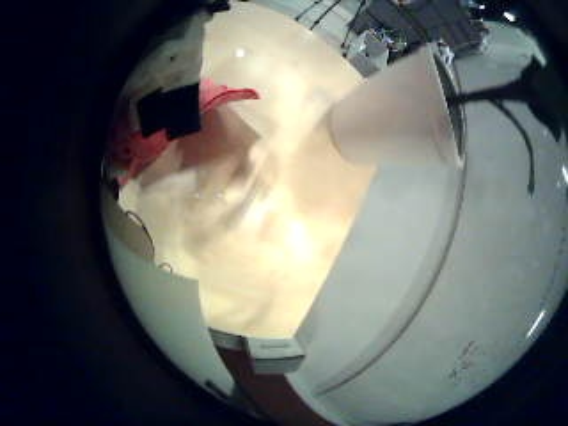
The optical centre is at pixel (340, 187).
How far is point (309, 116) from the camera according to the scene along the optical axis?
0.761ft

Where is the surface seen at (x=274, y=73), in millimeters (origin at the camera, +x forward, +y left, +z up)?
(180, 123, 210)

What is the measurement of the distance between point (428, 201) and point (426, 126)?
0.616 metres

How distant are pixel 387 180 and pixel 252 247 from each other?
0.792m

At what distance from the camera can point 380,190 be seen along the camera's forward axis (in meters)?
0.829

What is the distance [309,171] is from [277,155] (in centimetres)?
6.5

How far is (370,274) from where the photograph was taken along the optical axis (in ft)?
2.085

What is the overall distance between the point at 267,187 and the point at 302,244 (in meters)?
0.131

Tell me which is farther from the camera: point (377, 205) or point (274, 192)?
point (377, 205)

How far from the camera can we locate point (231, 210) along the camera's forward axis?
174 millimetres

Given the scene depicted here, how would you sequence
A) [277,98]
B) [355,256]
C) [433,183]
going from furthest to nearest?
[355,256]
[433,183]
[277,98]

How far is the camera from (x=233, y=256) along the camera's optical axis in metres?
0.175

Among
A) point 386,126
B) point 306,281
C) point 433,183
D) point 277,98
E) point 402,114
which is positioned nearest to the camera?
point 402,114

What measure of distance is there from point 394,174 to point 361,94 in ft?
2.322

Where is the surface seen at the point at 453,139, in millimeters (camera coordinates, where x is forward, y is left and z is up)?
(103, -113, 48)

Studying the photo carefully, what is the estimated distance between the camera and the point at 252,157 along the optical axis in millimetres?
187

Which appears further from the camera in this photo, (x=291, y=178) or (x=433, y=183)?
(x=433, y=183)

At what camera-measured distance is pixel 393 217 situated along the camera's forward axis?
2.287ft

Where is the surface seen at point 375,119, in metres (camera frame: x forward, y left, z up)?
(0.158, -0.045, 0.088)

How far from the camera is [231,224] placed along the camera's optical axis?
6.86 inches

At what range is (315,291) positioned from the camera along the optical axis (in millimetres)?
275

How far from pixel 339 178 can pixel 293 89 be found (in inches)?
7.93

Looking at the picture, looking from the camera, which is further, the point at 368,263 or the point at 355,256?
the point at 355,256
